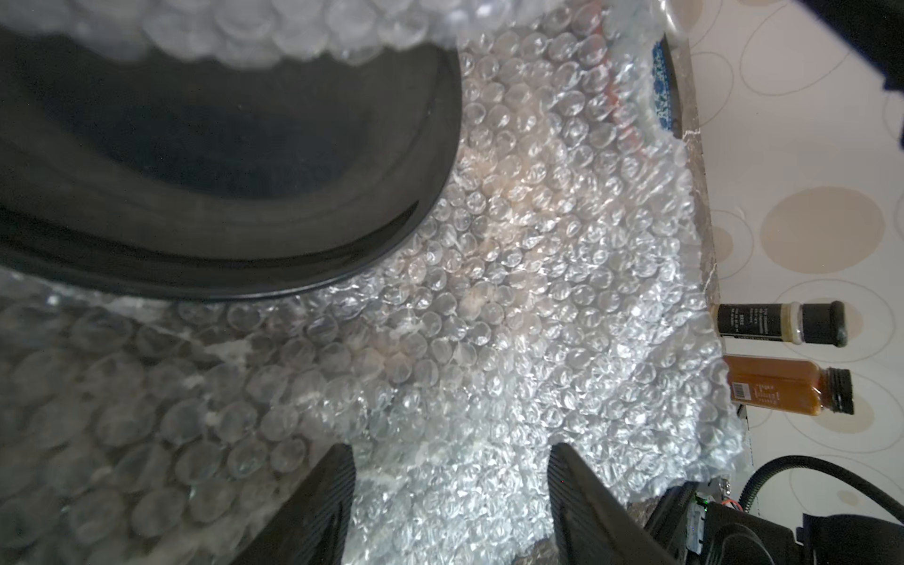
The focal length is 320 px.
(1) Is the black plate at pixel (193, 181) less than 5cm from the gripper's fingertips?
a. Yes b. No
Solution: b
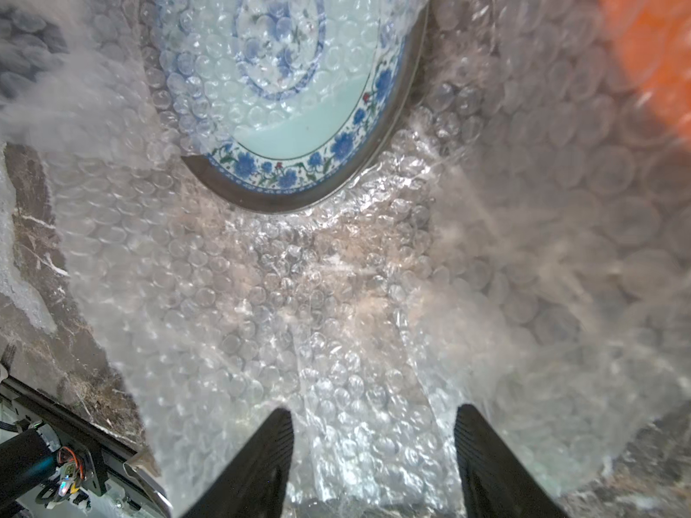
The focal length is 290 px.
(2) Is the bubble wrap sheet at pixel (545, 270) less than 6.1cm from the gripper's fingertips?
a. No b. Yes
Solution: a
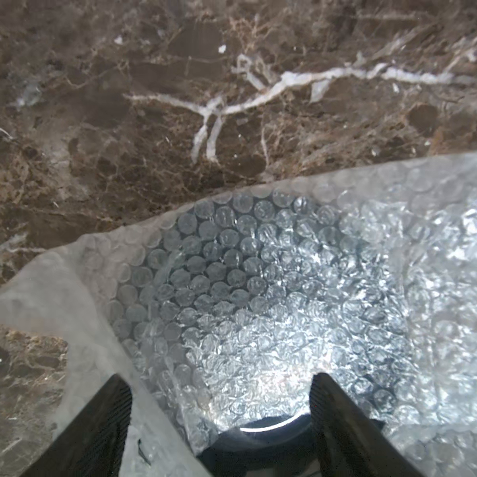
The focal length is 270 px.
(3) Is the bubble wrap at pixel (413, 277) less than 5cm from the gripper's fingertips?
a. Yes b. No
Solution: b
